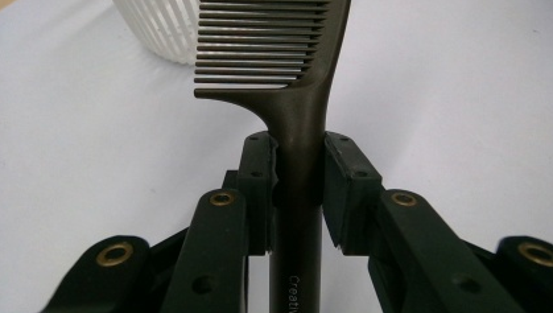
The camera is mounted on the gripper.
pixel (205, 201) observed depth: 71 mm
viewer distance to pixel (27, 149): 190 mm
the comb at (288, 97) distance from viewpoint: 93 mm
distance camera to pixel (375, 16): 236 mm
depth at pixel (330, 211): 92 mm
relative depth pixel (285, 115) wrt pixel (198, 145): -96 mm
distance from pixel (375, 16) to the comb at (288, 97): 190 mm
